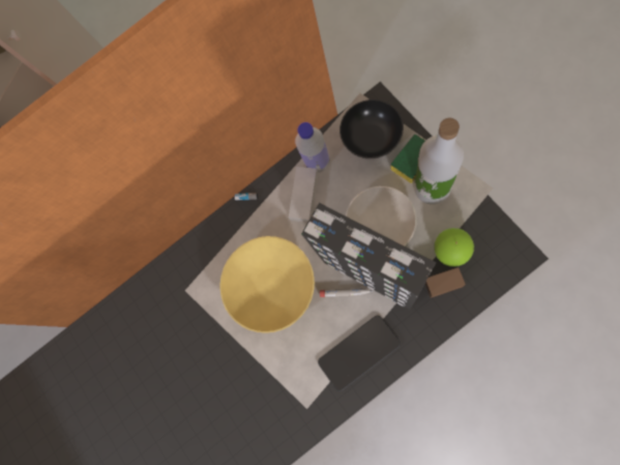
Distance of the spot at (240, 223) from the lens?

Its depth is about 108.6 centimetres.

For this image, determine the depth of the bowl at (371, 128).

It's roughly 108.1 centimetres from the lens.

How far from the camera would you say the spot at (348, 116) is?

Depth: 106.7 centimetres.

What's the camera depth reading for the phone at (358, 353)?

Maybe 97.5 centimetres.

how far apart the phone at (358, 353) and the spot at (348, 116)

approx 50.7 centimetres

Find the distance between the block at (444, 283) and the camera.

Somewhere near 94.4 centimetres.

